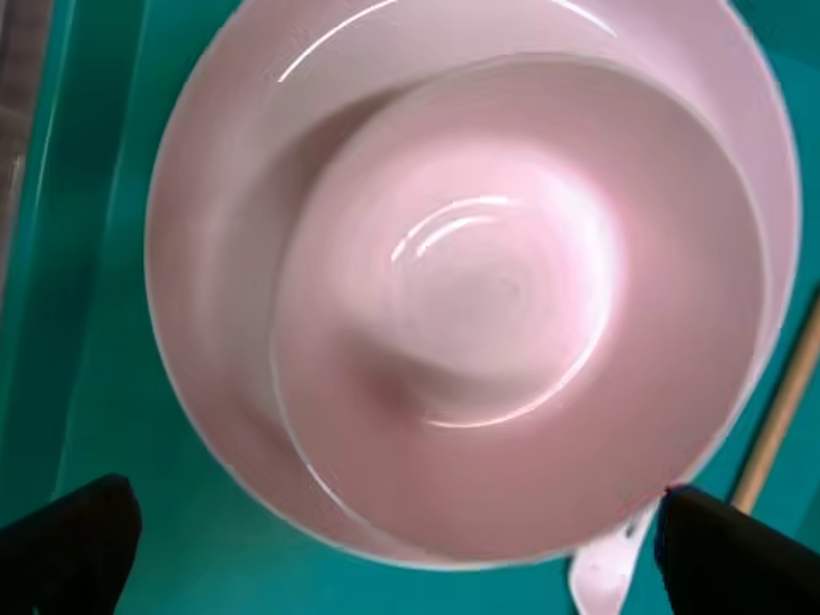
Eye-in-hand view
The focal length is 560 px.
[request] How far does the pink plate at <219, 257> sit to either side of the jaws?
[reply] left by 0.049 metres
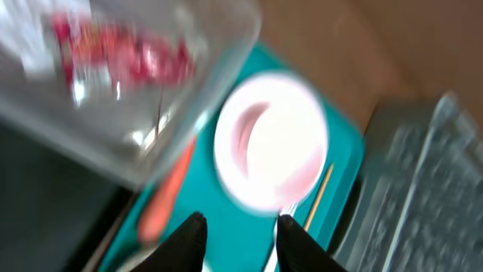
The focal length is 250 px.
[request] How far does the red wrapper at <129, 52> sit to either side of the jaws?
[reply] left by 0.111 metres
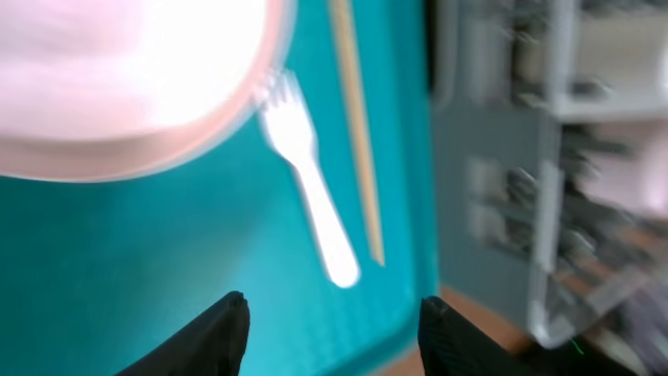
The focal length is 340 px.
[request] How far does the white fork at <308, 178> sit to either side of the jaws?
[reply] left by 0.016 metres
